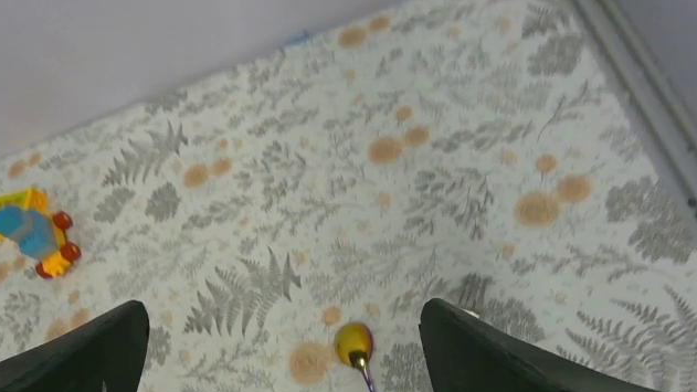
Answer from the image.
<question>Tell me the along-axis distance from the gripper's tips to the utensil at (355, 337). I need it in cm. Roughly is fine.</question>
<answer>16 cm</answer>
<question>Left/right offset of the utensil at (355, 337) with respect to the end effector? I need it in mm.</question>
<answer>right by 70 mm</answer>
